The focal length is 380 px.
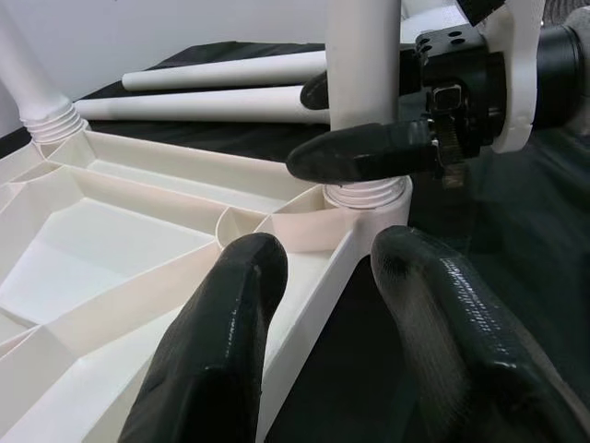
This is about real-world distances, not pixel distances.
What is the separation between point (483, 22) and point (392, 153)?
7.0cm

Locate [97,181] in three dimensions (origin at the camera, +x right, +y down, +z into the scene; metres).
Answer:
(-0.162, -0.031, 0.302)

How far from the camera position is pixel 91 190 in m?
0.32

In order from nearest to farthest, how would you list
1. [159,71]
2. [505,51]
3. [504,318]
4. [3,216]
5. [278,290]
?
[504,318] < [278,290] < [505,51] < [3,216] < [159,71]

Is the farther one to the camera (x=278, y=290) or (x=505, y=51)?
(x=505, y=51)

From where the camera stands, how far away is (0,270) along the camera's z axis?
0.859ft

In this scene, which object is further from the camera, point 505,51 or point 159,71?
point 159,71

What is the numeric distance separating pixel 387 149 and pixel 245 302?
0.366 ft

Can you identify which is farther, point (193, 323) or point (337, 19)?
point (337, 19)

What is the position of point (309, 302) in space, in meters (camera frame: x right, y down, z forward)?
(0.005, 0.036, 0.165)

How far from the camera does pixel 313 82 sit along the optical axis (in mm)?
237

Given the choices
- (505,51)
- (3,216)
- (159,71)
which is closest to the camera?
(505,51)

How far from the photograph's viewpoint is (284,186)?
0.836 ft

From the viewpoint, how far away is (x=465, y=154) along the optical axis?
0.18 m

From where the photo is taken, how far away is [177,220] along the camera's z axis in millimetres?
262

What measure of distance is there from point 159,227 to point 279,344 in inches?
6.01

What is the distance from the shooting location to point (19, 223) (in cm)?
28.3

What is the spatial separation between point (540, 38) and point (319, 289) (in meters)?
0.14

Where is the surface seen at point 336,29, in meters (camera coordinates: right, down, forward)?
(0.017, -0.088, 0.172)

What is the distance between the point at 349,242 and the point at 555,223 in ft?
0.41

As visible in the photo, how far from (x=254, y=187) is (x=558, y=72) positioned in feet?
0.61

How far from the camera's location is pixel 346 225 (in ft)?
0.67

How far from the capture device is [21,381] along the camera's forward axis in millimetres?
171
